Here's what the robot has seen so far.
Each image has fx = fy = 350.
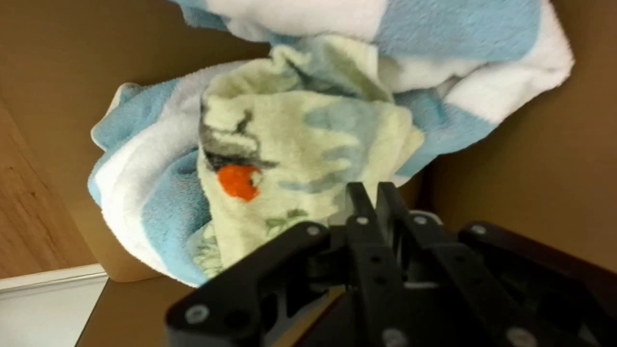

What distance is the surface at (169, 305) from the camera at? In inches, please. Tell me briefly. It's about 19.1 inches away.
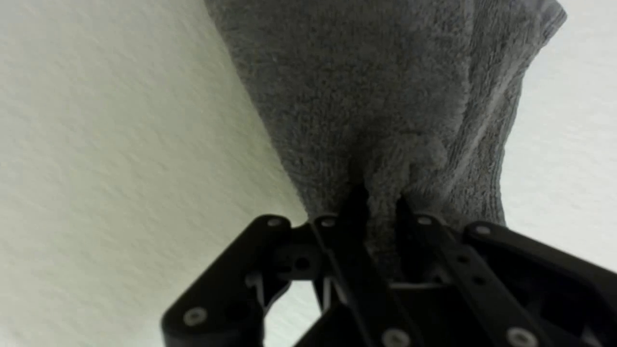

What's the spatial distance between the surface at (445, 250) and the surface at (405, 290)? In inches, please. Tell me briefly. Looks like 0.8 inches.
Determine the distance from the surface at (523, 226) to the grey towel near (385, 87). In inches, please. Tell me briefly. About 6.4 inches.
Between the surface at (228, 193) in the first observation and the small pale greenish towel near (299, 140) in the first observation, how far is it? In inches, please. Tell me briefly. I get 1.9 inches.
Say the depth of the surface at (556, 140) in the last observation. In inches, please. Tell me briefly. The depth is 9.1 inches.
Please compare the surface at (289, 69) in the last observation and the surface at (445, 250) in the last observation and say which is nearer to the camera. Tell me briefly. The surface at (445, 250) in the last observation sits closer.
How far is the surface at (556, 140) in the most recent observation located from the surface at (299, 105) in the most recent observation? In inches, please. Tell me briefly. roughly 7.1 inches
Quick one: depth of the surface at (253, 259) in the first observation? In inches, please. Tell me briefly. I'd say 4.1 inches.
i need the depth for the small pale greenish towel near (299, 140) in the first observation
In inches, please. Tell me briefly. Roughly 7.2 inches.
